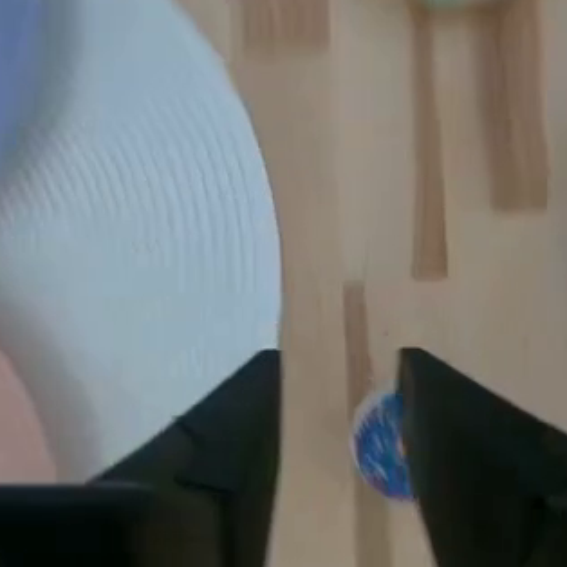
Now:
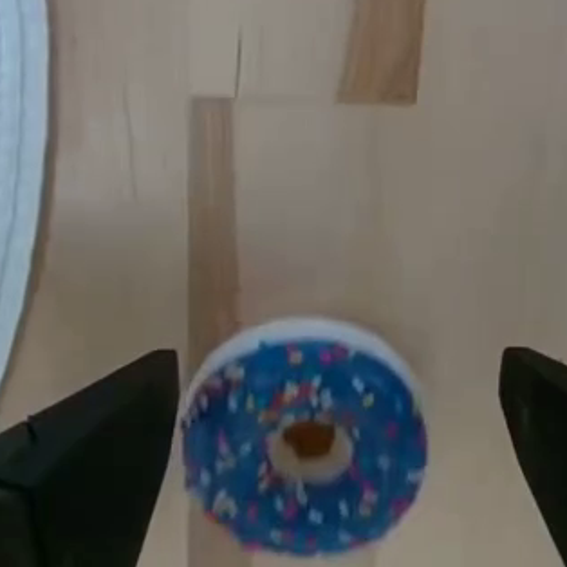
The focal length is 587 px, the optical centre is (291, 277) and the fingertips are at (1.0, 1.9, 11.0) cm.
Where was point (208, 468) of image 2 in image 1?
[370, 455]
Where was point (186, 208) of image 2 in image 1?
[344, 331]
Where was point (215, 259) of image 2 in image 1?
[359, 355]
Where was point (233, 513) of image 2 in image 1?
[384, 477]
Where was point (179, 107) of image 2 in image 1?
[339, 286]
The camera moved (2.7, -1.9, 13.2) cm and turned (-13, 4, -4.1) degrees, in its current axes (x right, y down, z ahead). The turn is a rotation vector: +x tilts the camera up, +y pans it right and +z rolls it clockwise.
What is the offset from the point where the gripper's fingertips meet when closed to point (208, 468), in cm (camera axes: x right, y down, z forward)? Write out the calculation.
Same point in image 1: (370, 455)
Lens distortion: small
Corrected for the turn = (370, 455) rotated by (13, -4, 4.1) degrees = (318, 320)
Shift in y = 320 - 468 = -148 px
Pixels from centre = 320 - 277 = 43 px
Depth = (focal length * move down - pixels from centre * move ahead) / shift = (587 * (-1.9) - 43 * 13.2) / (-148) = (-1115.3 - 567.6) / (-148) = -1682.9 / (-148) = 11.4 cm
Right of the camera = (x - centre x) * depth / focal length = (208 - 291) * 11.4 / 587 = -1.6 cm
Down from the camera = (y - centre y) * depth / focal length = (468 - 277) * 11.4 / 587 = 3.7 cm
Offset = (right, down, depth) - fingertips = (-1.6, 3.7, 11.4) - (1.0, 1.9, 11.0) = (-2.6, 1.8, 0.4) cm
Between the fingers? no
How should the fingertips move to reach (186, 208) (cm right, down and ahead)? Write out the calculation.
Same point in image 1: (344, 331)
Lens distortion: small
Corrected for the turn = (344, 331) rotated by (13, -4, 4.1) degrees = (304, 199)
Shift in x = 304 - 186 = 118 px
Pixels from centre = 304 - 291 = 13 px
Depth = (focal length * move right - pixels from centre * move ahead) / shift = (587 * 2.7 - 13 * 13.2) / 118 = (1584.9 - 171.6) / 118 = 1413.3 / 118 = 12.0 cm
Right of the camera = (x - centre x) * depth / focal length = (186 - 291) * 12.0 / 587 = -2.1 cm
Down from the camera = (y - centre y) * depth / focal length = (208 - 277) * 12.0 / 587 = -1.4 cm
Offset = (right, down, depth) - fingertips = (-2.1, -1.4, 12.0) - (1.0, 1.9, 11.0) = (-3.1, -3.3, 1.0) cm
Between the fingers? no
